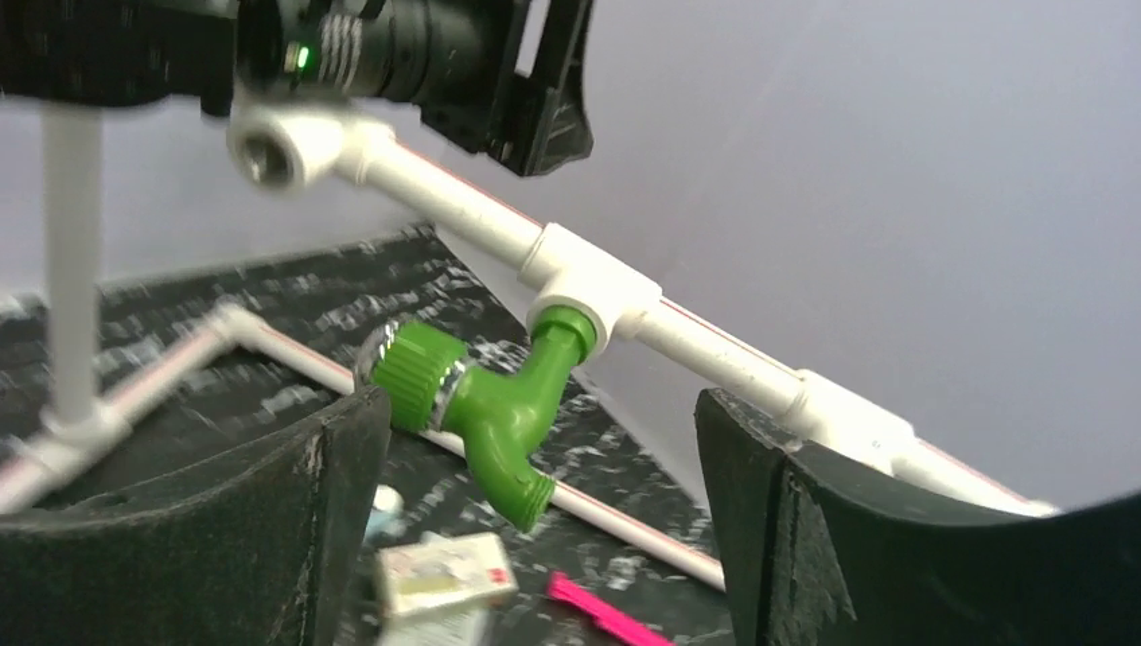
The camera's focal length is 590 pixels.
<question>If your eyes travel down the frame, which of the pink strip or the green faucet is the final one they meet?</question>
<answer>the pink strip</answer>
<question>Relative to the pink strip, does the green faucet belong to the foreground or the background of the shot?</question>
<answer>the foreground</answer>
<question>Towing the pink strip and the green faucet away from the lens together, is the pink strip the trailing one?</question>
<answer>no</answer>
